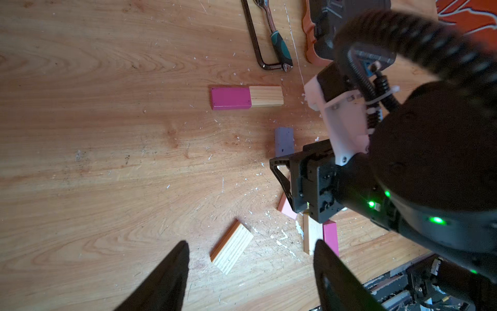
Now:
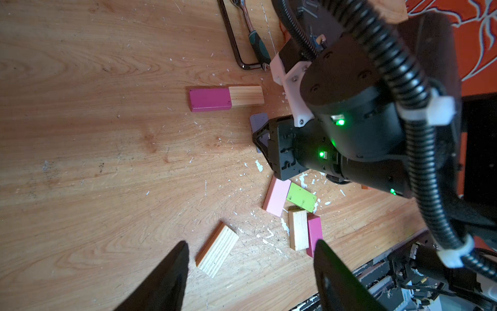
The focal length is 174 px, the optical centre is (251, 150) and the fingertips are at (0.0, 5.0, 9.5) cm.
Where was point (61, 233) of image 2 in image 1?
[89, 219]
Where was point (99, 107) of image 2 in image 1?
[127, 102]
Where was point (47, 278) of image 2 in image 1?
[75, 260]
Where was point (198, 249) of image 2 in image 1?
[213, 245]
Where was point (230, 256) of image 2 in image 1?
[244, 255]
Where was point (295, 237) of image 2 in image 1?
[310, 241]
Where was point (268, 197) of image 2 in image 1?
[284, 199]
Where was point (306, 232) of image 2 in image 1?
[321, 237]
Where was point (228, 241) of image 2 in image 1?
[243, 239]
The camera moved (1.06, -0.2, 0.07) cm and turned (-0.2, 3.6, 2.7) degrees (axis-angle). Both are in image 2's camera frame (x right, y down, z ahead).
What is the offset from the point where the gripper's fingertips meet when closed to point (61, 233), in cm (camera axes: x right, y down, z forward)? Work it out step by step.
Same point in image 1: (89, 219)
Lens distortion: small
With the camera's turn undone = (89, 219) rotated by (0.2, -3.6, -2.7) degrees = (71, 231)
Shift in x = 71 - 61 = 10 px
Pixels from centre = 71 - 251 = -180 px
Depth = (focal length * move right - pixels from centre * move ahead) / shift = (174 * 1.06 - (-180) * 0.07) / 10 = (184.44 - (-12.6)) / 10 = 197.04 / 10 = 19.7 cm
Right of the camera: about -21.5 cm
Down from the camera: about 8.8 cm
Offset = (right, down, depth) - fingertips = (-21.5, 8.8, 19.7) - (0.0, 5.0, 9.5) = (-21.5, 3.8, 10.2) cm
Between the fingers? no
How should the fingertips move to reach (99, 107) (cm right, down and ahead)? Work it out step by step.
Same point in image 1: (127, 102)
Lens distortion: small
With the camera's turn undone = (127, 102) rotated by (0.2, -3.6, -2.7) degrees = (107, 105)
Shift in x = 107 - 99 = 8 px, too small to triangulate
Depth by eye: about 21.3 cm
Right of the camera: about -18.6 cm
Down from the camera: about -4.9 cm
Offset = (right, down, depth) - fingertips = (-18.6, -4.9, 21.3) - (0.0, 5.0, 9.5) = (-18.6, -9.9, 11.8) cm
Between the fingers? no
